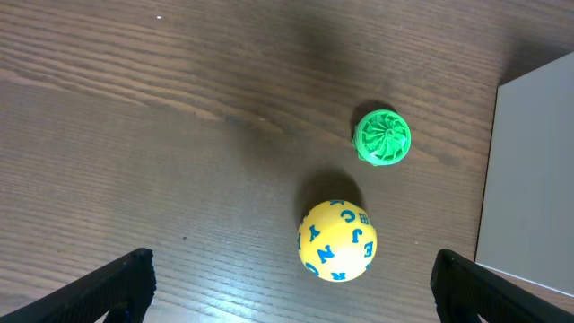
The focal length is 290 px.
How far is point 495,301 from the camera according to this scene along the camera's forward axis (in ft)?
0.227

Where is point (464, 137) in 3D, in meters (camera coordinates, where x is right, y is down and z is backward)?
(0.181, -0.025, -0.299)

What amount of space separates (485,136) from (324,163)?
0.567ft

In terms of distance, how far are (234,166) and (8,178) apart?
21.0 cm

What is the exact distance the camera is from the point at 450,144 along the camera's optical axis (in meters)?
0.297

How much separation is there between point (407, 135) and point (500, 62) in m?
0.151

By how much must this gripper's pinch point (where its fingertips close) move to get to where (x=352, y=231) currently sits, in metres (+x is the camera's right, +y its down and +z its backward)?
(0.049, 0.018, -0.125)

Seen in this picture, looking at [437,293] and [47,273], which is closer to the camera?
[437,293]

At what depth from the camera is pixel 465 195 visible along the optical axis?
29.2 centimetres

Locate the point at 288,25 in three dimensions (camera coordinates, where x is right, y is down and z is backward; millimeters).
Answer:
(-1, -142, -302)

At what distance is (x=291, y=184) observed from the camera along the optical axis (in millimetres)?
284

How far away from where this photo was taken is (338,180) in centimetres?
28.7

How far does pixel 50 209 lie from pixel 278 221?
0.213m

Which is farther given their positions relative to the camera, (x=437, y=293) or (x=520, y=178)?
(x=520, y=178)

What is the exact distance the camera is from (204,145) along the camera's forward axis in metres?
0.283

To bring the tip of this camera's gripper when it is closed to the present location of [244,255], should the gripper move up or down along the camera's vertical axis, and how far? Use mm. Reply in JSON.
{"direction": "down", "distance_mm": 54}

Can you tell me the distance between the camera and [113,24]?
0.958 feet

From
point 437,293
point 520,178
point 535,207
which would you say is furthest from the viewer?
point 520,178

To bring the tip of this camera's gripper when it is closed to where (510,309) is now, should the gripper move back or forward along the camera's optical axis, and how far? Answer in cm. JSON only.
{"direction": "back", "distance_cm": 3.1}

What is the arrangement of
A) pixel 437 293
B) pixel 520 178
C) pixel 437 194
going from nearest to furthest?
1. pixel 437 293
2. pixel 520 178
3. pixel 437 194

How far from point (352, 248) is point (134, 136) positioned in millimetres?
225

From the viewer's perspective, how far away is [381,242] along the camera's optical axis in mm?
282

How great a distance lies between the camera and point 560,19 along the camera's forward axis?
321mm

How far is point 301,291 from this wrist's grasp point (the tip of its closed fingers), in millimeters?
198

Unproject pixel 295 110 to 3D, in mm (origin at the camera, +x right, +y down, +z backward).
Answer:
(6, -51, -292)

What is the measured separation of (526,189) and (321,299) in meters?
0.202

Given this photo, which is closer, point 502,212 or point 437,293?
point 437,293
